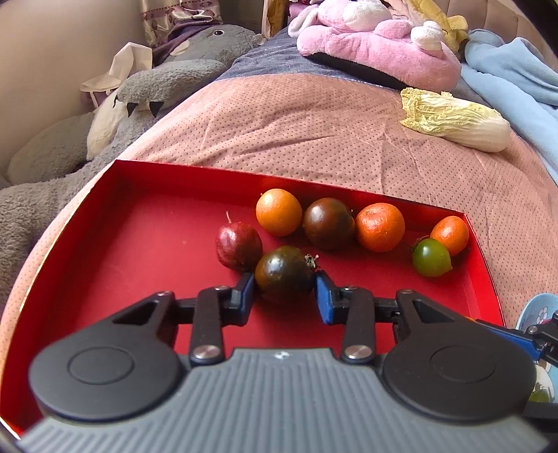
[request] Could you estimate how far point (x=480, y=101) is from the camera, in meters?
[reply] about 0.540 meters
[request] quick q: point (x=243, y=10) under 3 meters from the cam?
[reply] yes
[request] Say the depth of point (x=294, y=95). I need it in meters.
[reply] about 0.343 meters
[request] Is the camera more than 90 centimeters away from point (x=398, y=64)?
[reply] no
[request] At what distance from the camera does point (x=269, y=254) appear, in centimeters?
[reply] about 14.4 centimeters
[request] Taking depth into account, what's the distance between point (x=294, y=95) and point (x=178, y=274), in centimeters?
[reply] about 28.8 centimeters
